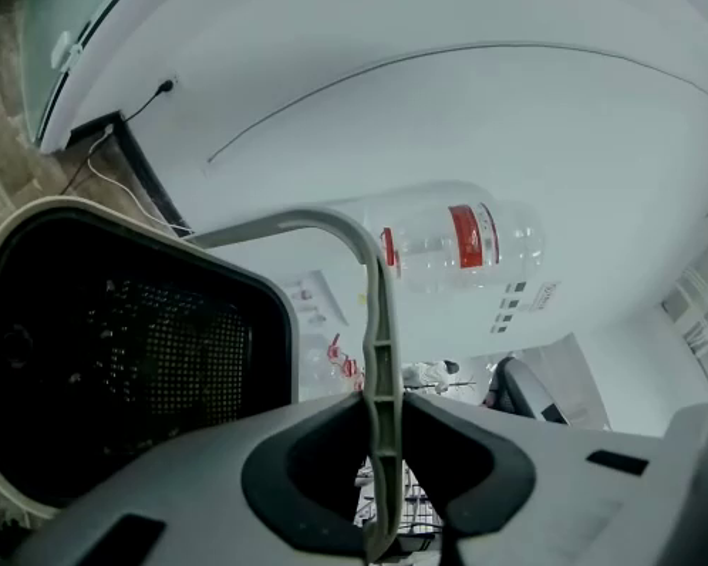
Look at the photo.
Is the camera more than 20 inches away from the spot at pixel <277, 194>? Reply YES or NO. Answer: YES.
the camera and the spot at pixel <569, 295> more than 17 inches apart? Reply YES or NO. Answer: YES.
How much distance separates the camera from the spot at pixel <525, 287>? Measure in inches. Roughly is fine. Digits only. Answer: 32
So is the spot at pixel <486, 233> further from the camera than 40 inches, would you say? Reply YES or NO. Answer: NO.
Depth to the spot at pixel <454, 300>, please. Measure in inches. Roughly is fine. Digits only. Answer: 36
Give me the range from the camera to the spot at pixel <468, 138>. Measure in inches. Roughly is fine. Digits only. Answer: 18
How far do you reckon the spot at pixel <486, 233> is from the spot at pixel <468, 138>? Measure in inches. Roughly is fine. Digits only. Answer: 11
